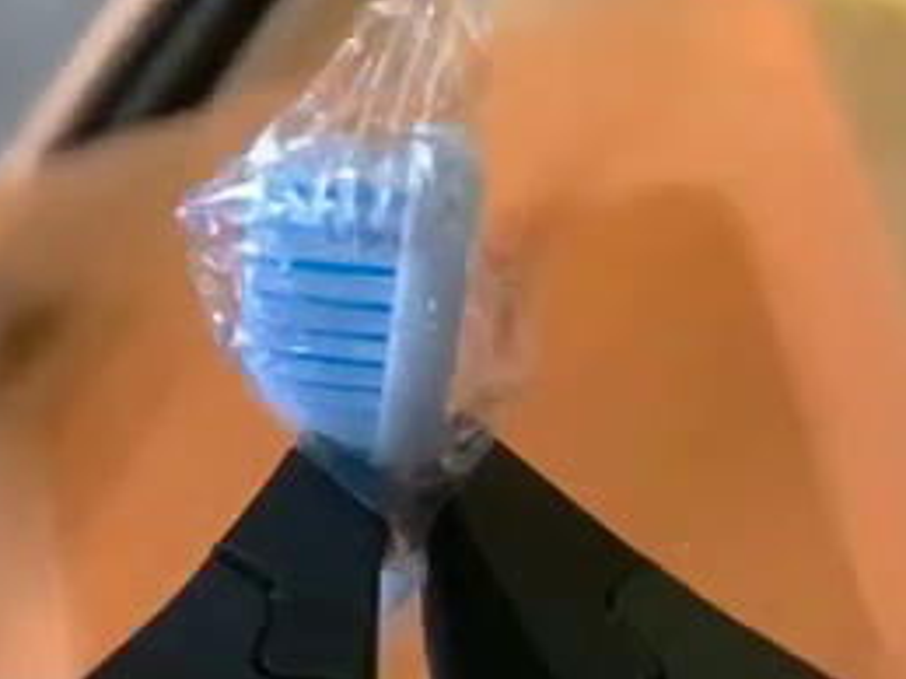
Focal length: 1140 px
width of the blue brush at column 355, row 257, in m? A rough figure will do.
0.02 meters
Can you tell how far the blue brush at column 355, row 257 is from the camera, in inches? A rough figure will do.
4 inches
